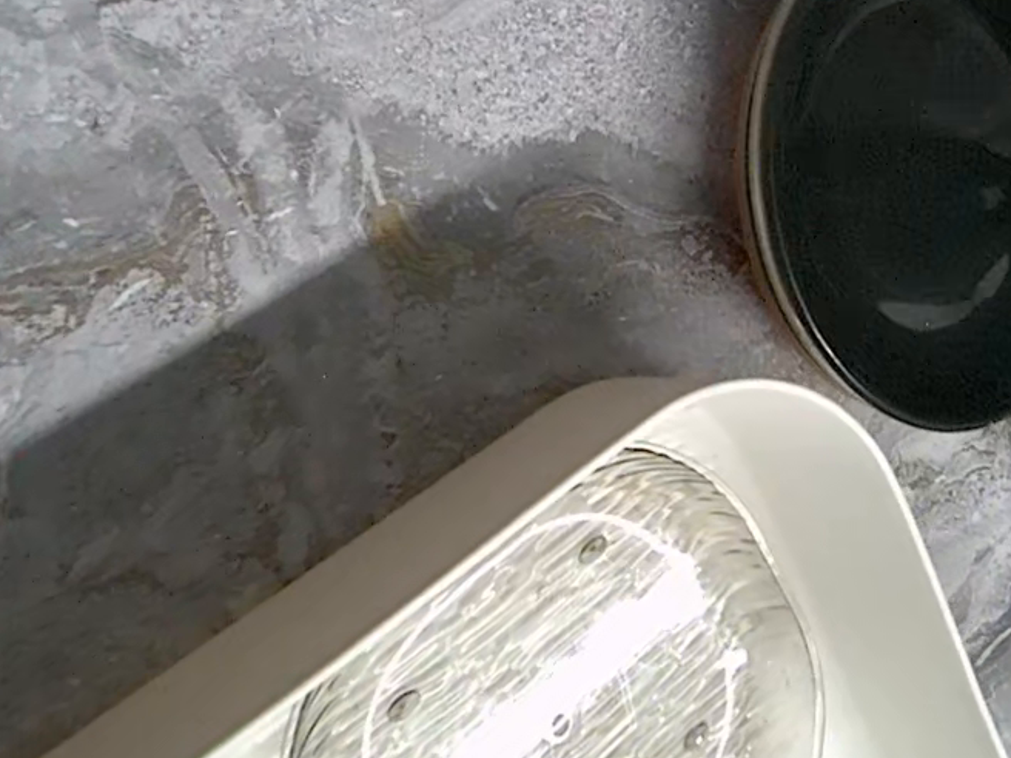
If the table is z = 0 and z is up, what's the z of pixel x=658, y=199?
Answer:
Its height is 0.0 inches.
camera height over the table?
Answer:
It's 11.1 inches up.
